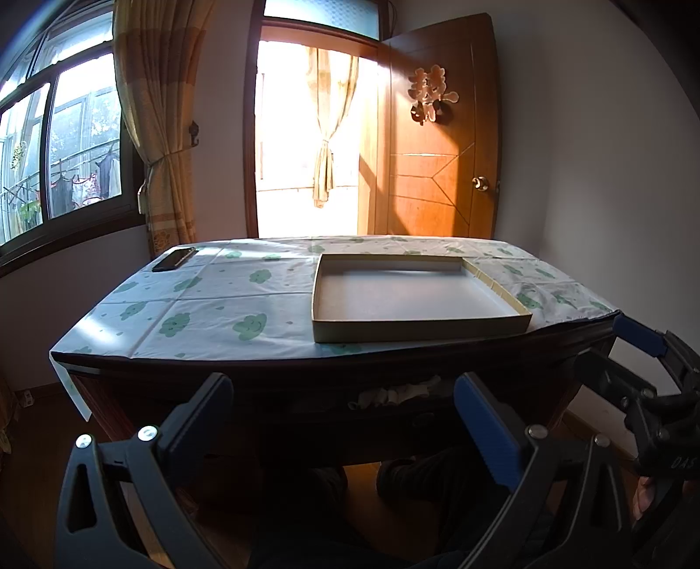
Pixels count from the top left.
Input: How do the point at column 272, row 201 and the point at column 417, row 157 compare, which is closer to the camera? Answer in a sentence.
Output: It looks like the point at column 417, row 157 is nearer.
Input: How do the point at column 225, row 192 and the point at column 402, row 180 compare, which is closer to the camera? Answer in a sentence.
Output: It looks like the point at column 225, row 192 is nearer.
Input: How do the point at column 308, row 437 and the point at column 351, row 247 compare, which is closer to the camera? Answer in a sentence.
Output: It looks like the point at column 308, row 437 is nearer.
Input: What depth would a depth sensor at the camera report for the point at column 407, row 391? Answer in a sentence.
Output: It's about 0.282m away.
